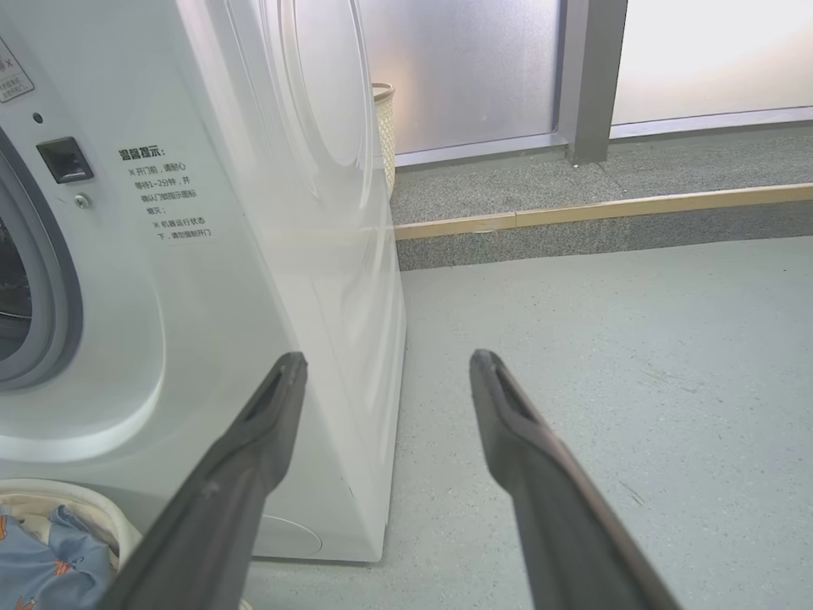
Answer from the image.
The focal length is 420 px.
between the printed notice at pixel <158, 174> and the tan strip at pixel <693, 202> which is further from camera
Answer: The tan strip.
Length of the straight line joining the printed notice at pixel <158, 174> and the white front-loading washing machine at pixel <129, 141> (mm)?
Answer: Roughly 18 mm.
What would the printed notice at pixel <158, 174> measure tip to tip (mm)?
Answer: Roughly 49 mm.
